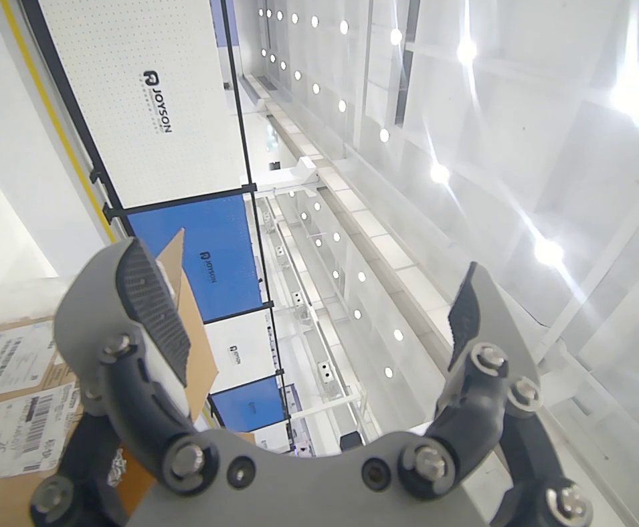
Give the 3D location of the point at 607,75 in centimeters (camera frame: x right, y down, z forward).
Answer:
(312.1, -202.6, 320.6)

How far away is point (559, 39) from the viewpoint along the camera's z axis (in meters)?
3.524

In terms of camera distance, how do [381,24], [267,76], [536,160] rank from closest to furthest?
[536,160]
[381,24]
[267,76]

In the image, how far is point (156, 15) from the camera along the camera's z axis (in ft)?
5.671

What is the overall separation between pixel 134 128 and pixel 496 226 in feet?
16.753

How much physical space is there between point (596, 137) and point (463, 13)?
271.9 cm

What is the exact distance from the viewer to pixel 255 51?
30.964 feet

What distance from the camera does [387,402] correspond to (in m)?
6.761

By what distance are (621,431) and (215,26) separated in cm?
589.2

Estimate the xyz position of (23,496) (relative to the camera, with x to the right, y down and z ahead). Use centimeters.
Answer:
(-20.7, 16.4, 20.5)

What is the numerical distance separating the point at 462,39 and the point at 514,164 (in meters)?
2.109

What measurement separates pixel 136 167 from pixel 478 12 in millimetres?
5071

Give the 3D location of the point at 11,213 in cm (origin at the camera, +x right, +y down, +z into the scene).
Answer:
(-44.4, -7.0, 42.0)

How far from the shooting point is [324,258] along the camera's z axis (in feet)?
28.444

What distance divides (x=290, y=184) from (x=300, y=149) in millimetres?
1242

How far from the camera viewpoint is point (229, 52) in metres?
1.992

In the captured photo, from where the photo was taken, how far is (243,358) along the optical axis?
4193mm

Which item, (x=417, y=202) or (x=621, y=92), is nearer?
(x=621, y=92)

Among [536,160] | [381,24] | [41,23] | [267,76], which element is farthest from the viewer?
[267,76]

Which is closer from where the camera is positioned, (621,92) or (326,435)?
(621,92)

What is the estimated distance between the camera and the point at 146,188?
7.836 ft

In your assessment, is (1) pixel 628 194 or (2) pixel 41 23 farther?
(1) pixel 628 194

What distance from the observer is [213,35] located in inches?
74.64
